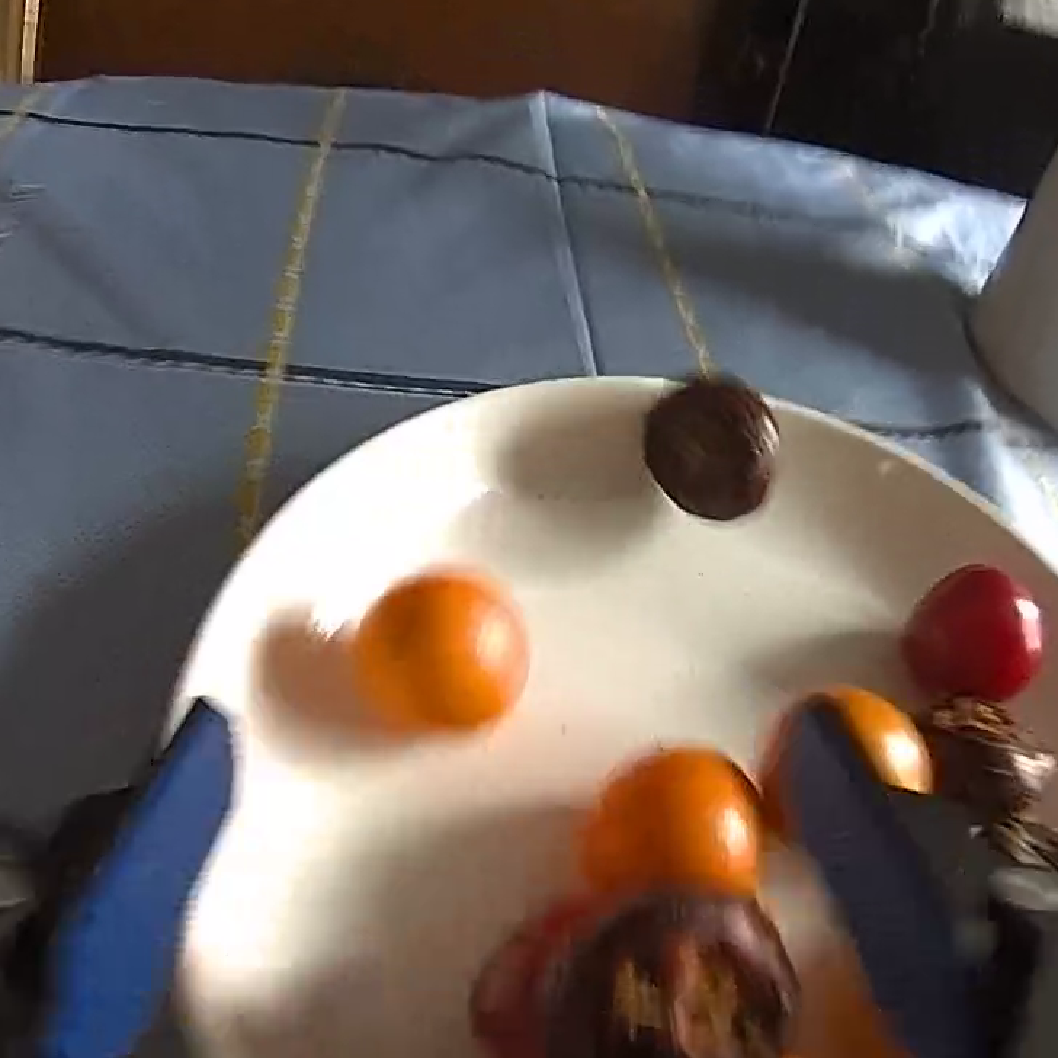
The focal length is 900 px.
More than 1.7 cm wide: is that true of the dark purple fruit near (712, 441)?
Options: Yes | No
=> Yes
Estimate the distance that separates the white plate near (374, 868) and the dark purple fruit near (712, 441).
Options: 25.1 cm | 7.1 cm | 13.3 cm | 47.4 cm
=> 13.3 cm
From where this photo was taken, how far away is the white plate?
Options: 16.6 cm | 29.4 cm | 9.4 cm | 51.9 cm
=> 16.6 cm
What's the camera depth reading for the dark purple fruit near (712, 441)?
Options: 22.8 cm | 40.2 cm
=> 22.8 cm
